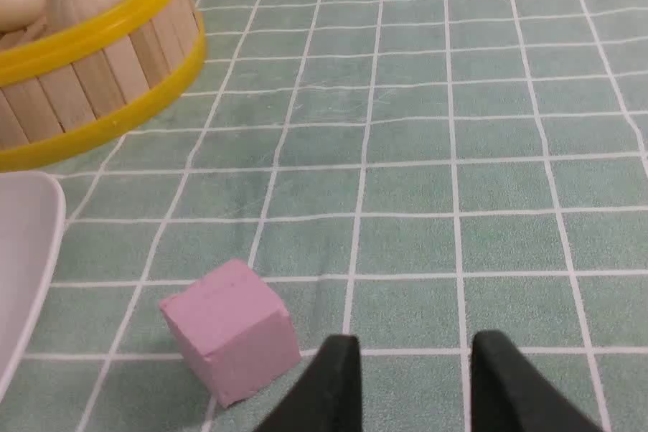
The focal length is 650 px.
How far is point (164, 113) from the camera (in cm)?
36.0
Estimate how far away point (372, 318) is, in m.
0.245
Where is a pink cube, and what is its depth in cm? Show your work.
Pixel: (227, 317)
Edges: (202, 278), (266, 385)
Apparent span = √((266 - 202)² + (385 - 278)²) = 125 px
Actual span ≈ 4.2 cm
Distance from the camera = focal length · actual span / apparent span = 650 · 4.2 / 125 = 21.8 cm
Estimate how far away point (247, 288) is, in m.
0.212
